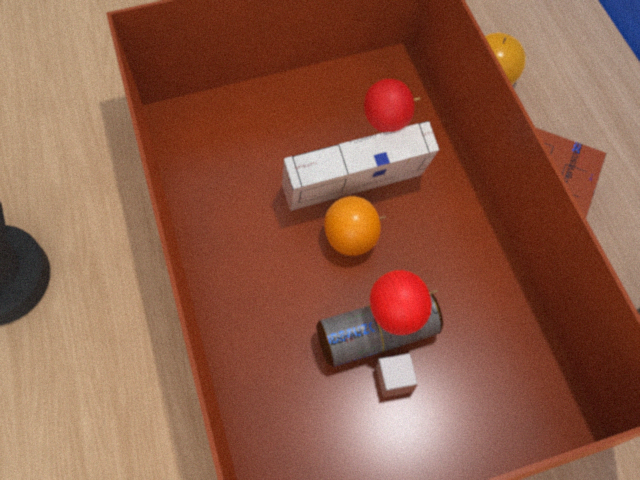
Estimate the distance that separates the can near x=367, y=334 and the box near x=358, y=165.
19.4 cm
The point at x=555, y=15 or the can near x=367, y=334, which one's closer?
The can near x=367, y=334
distance camera the point at x=41, y=187
86.1 cm
The point at x=48, y=95 and the box near x=358, y=165: which is further from the camera?
The point at x=48, y=95
How far does the camera sit from the cube near x=396, y=375?
72.2 cm
